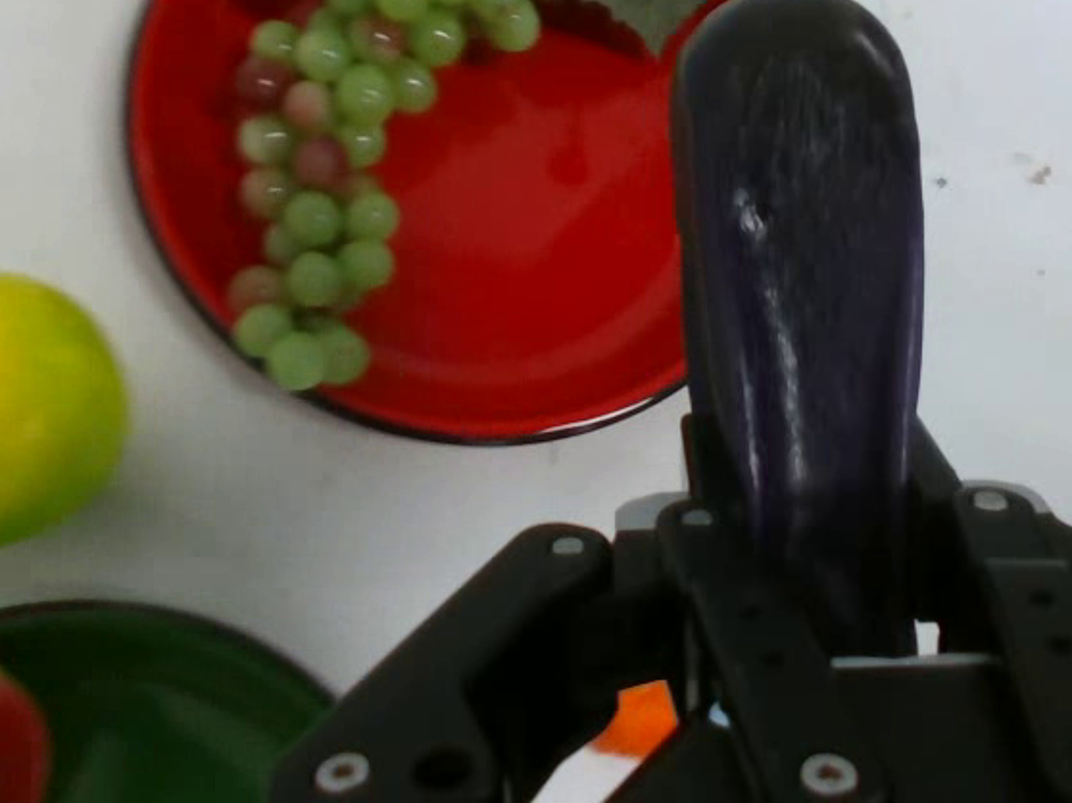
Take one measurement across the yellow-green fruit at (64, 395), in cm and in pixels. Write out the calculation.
True size ≈ 6.5 cm
Opposite edges: (64, 292), (64, 517)
Size in pixels = 517 - 292 = 225 px
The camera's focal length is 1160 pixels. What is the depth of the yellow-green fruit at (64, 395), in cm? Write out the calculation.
Distance from the camera = focal length × true size / size in pixels = 1160 × 6.5 / 225 = 33.5 cm
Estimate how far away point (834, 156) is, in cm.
16.2
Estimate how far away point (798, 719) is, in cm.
10.1
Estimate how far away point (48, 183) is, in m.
0.391
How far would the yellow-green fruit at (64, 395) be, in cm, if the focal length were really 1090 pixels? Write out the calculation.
Distance from the camera = focal length × true size / size in pixels = 1090 × 6.5 / 225 = 31.5 cm
